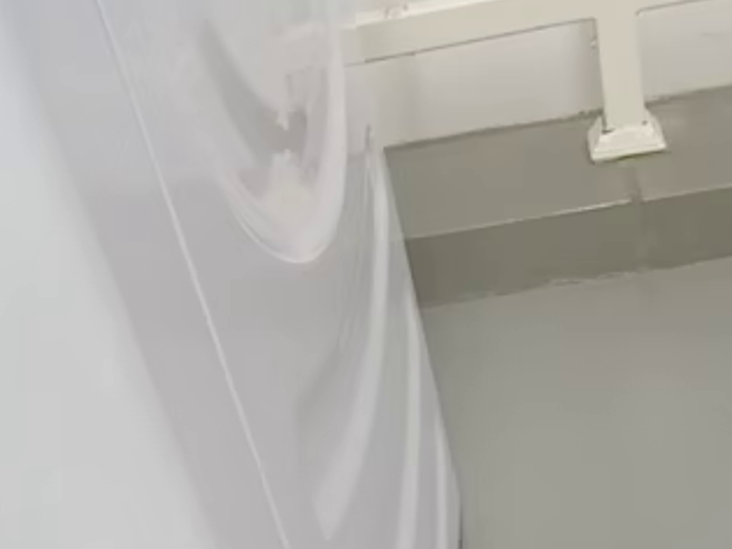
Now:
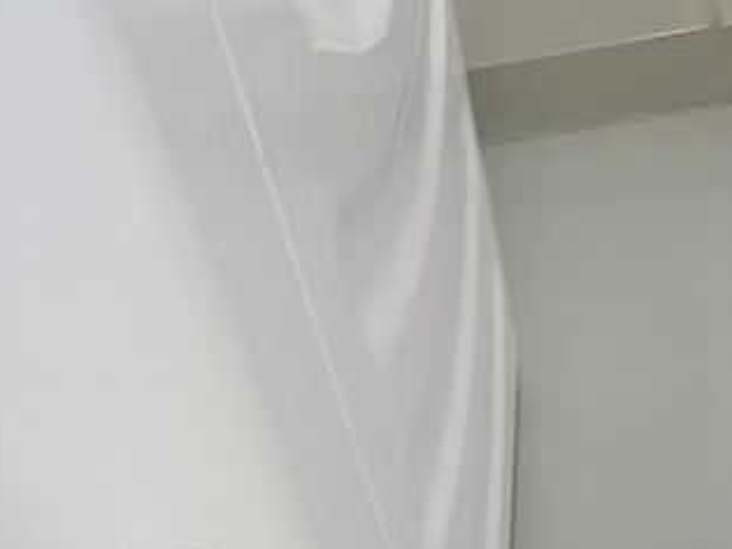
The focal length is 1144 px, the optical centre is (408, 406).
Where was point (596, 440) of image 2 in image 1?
out of view
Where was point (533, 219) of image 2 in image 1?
[476, 375]
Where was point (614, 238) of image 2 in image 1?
[551, 393]
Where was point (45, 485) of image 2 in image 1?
out of view
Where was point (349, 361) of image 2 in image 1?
[298, 538]
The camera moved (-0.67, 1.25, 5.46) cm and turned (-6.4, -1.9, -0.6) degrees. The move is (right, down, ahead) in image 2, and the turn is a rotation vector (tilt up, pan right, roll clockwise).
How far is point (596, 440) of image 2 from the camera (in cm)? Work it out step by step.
In image 1: out of view, so can't triangulate
Depth by eye ≈ 64.1 cm
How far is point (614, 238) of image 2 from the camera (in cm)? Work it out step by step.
In image 1: (551, 393)
Lens distortion: small
Without the rotation = (551, 393) rotated by (6.4, 1.9, 0.6) degrees = (592, 266)
Shift in y = 266 − 238 = 28 px
Pixels from centre = 266 − 406 = -140 px
Depth = (focal length × move down − pixels from centre × move ahead) / shift = (1144 × 1.25 − (-140) × 5.46) / 28 = (1430 − (-764.4)) / 28 = 2194.4 / 28 = 78.4 cm
